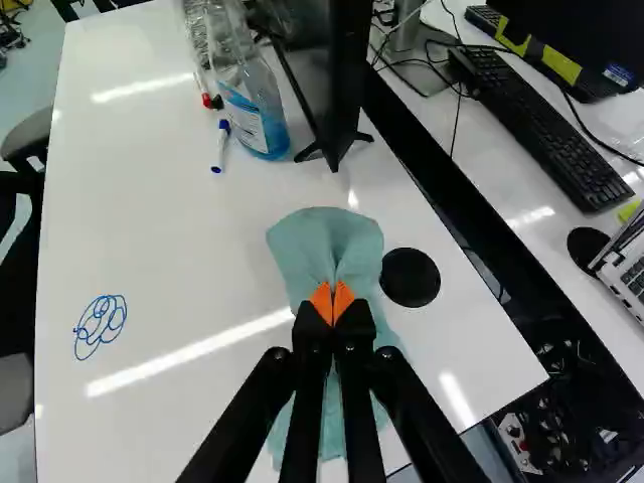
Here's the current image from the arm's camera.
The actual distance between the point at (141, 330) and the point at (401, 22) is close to 29 in.
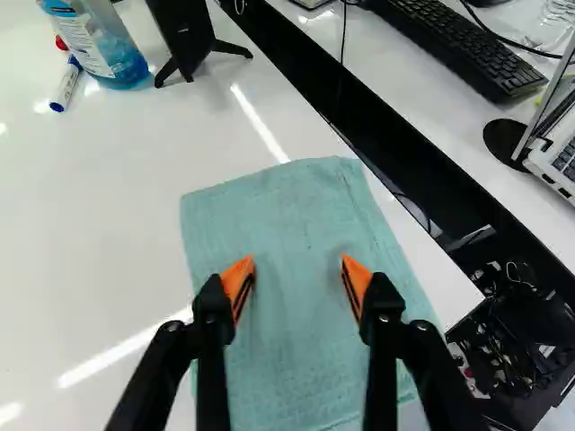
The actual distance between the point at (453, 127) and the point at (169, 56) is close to 17 in.
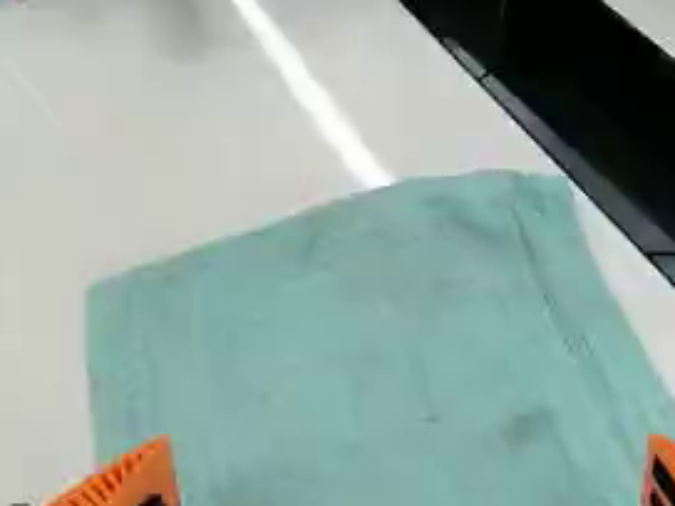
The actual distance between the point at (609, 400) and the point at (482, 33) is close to 11 in.
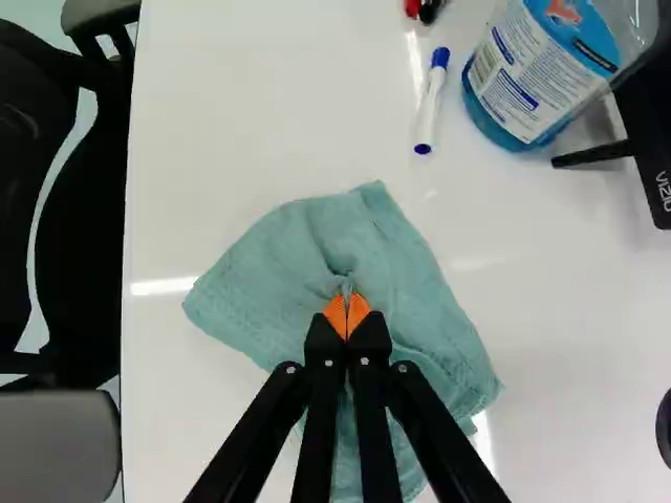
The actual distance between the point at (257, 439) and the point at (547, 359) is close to 10 in.
